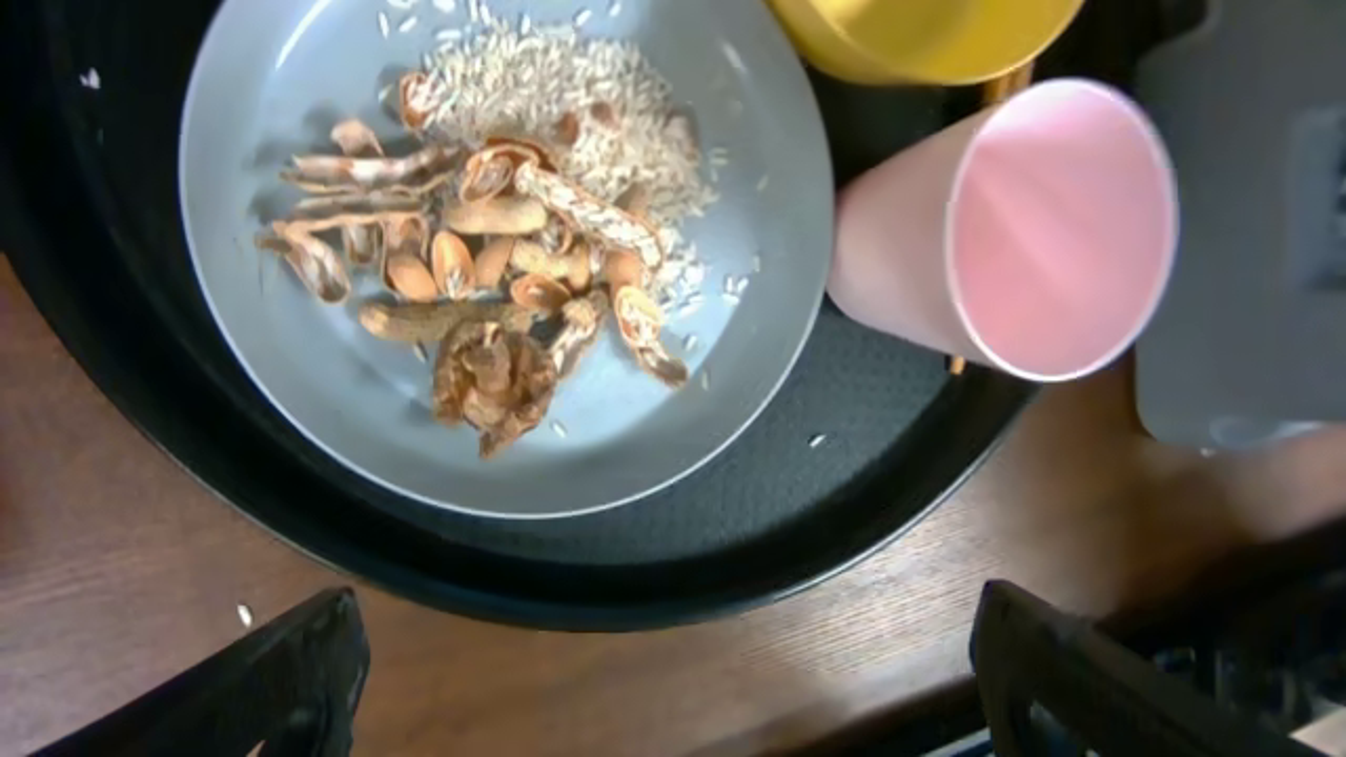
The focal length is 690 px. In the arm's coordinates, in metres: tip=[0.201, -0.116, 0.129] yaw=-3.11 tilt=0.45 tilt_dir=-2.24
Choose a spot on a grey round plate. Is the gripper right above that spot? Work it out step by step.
Grey round plate: pixel (629, 440)
Going straight down, the gripper lands at: (550, 436)
Offset right in the image ≈ 0.027 m
Offset up in the image ≈ -0.003 m
Image right, in the arm's axes = (cos(yaw), sin(yaw)) = (cos(-3.11), sin(-3.11)) = (-1.000, -0.032)
Image up, in the arm's axes = (-sin(yaw), cos(yaw)) = (0.032, -1.000)
Move = offset right · image right + offset up · image up = 0.027 · (-1.000, -0.032) + (-0.003) · (0.032, -1.000) = (-0.027, 0.002) m
New position = tip + move = (0.201, -0.116) + (-0.027, 0.002) = (0.174, -0.114) m
Distance to move = √((-0.027)² + 0.002²) = 0.027 m
Lined up (within 0.02 m)? 0.027 ≥ 0.02, so no
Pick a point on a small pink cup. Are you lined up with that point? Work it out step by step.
Small pink cup: pixel (1052, 221)
Going straight down, the gripper lands at: (550, 436)
Offset right in the image ≈ 0.153 m
Offset up in the image ≈ 0.070 m
Image right, in the arm's axes = (cos(yaw), sin(yaw)) = (cos(-3.11), sin(-3.11)) = (-1.000, -0.032)
Image up, in the arm's axes = (-sin(yaw), cos(yaw)) = (0.032, -1.000)
Move = offset right · image right + offset up · image up = 0.153 · (-1.000, -0.032) + 0.070 · (0.032, -1.000) = (-0.151, -0.075) m
New position = tip + move = (0.201, -0.116) + (-0.151, -0.075) = (0.050, -0.191) m
Distance to move = √((-0.151)² + (-0.075)²) = 0.169 m
Lined up (within 0.02 m)? 0.169 ≥ 0.02, so no
